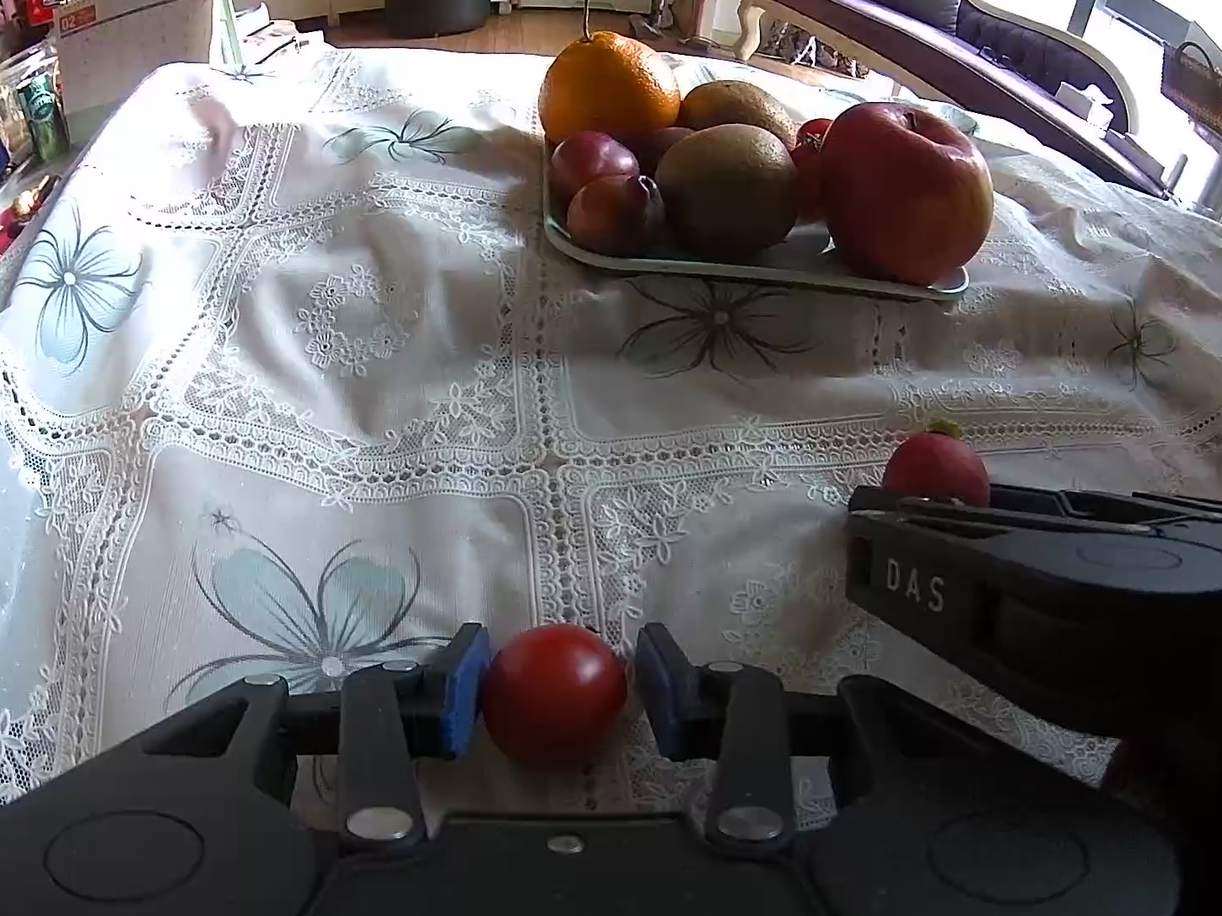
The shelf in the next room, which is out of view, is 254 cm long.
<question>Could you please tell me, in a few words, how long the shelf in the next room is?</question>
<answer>254 cm</answer>
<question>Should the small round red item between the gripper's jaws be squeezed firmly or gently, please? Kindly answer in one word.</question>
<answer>Gently</answer>
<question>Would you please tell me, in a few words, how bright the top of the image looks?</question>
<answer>Very bright, partly overexposed</answer>
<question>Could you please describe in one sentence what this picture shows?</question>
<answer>A black gripper is positioned around a small round red item on a floral lace-patterned tablecloth, with a tray of assorted fruit behind it.</answer>
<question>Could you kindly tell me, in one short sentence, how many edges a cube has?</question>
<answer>A cube has 12 edges.</answer>
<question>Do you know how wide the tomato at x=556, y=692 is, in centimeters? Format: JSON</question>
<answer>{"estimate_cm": 3.0}</answer>
